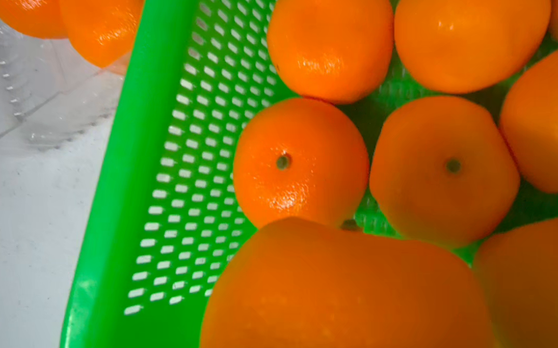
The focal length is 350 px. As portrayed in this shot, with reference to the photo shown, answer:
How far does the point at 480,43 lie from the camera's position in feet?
0.474

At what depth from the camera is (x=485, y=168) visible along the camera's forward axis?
0.145m

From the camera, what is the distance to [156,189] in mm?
178

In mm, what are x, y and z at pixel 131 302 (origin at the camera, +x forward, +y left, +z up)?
(178, 65, -55)

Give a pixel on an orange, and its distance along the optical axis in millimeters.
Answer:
[347, 342], 65 millimeters

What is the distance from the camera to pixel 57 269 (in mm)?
306

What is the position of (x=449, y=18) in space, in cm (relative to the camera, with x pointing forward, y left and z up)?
(14.9, -7.9, 6.8)

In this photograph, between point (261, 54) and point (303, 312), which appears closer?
point (303, 312)

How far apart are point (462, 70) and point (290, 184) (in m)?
0.099

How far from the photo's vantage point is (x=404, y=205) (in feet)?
0.526

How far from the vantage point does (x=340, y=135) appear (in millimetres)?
178

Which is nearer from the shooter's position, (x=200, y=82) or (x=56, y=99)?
(x=200, y=82)

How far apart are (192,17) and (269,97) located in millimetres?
69

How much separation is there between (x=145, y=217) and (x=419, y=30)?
0.507 ft

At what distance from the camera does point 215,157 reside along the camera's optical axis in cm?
20.5

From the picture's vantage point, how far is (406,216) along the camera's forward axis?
16.1 centimetres

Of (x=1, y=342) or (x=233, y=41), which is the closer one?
(x=233, y=41)

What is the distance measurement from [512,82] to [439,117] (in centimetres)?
4.9
